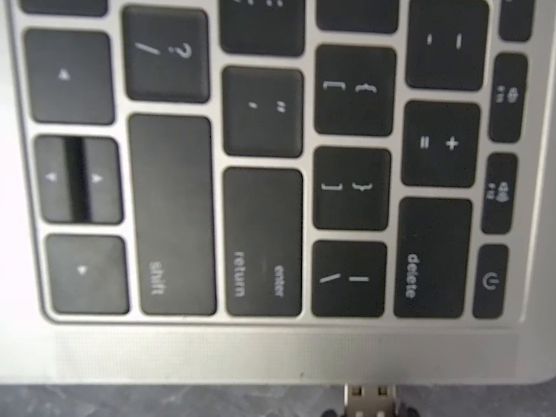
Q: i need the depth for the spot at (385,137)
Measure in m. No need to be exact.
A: 0.08 meters.
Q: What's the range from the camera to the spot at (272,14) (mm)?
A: 78 millimeters.
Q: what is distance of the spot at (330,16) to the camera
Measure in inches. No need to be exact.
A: 3 inches.
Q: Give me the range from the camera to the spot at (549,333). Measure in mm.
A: 83 millimeters.
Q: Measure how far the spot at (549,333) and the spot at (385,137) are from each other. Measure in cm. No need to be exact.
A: 6 centimeters.
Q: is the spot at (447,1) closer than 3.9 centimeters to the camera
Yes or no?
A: No.
